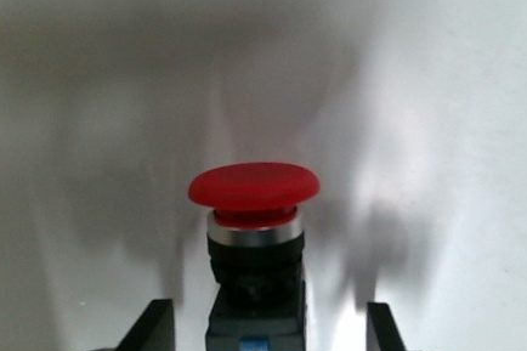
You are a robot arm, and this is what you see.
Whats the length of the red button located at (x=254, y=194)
4 centimetres
